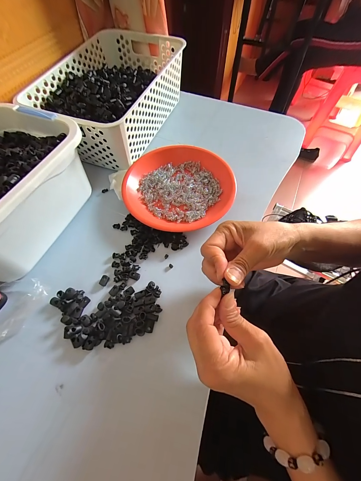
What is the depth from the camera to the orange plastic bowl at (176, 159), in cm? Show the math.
Opposite edges: (121, 188), (236, 188)
Actual size parallel to the image plane ≈ 20.9 cm
Apparent size = 236 - 121 = 115 px
Focal length ≈ 210 px
Distance from the camera = focal length * actual size / apparent size = 210 * 20.9 / 115 = 38.2 cm
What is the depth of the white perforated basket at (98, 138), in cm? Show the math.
Opposite edges: (183, 39), (81, 160)
Actual size parallel to the image plane ≈ 33.2 cm
Apparent size = sqrt((183 - 81)^2 + (160 - 39)^2) = 158 px
Distance from the camera = focal length * actual size / apparent size = 210 * 33.2 / 158 = 44.1 cm
